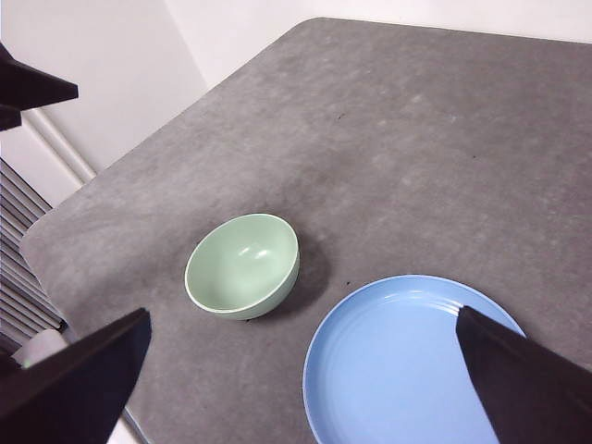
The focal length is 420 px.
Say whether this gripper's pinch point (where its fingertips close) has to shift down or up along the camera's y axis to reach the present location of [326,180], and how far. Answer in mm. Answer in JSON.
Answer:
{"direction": "up", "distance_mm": 87}

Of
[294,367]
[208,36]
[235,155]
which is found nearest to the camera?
[294,367]

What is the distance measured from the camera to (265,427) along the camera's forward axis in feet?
1.291

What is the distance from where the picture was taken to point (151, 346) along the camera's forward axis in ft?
1.617

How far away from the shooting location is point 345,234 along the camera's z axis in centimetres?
52.3

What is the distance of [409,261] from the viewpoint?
0.469 metres

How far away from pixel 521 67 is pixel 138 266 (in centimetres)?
63.9

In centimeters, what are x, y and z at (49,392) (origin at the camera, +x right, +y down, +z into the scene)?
(-4.9, 3.4, 8.1)

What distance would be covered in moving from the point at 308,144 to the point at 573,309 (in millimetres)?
422

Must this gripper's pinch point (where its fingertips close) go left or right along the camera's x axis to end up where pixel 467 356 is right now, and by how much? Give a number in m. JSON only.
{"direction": "right", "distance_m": 0.044}

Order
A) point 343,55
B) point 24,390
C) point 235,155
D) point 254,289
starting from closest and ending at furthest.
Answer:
point 24,390 → point 254,289 → point 235,155 → point 343,55

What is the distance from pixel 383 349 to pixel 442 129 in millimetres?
343

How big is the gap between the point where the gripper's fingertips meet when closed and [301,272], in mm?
382

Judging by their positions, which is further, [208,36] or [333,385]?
[208,36]

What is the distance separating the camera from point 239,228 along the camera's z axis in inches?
21.30

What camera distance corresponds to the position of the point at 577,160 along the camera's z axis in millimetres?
494

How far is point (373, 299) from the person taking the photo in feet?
1.426

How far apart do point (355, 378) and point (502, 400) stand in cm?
31.1

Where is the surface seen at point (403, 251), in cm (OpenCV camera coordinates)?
(11.5, 3.5, 47.9)

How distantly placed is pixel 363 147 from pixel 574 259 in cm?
31.1

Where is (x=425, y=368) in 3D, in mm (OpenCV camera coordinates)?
(112, 136, 384)

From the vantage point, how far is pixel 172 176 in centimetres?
71.3

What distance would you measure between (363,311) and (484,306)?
114 mm

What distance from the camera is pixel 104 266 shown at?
0.608 m

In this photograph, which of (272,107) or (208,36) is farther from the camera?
(208,36)

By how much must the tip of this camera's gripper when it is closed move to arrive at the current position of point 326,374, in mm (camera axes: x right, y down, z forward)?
(22, 117, 277)

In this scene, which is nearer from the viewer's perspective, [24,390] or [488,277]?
[24,390]
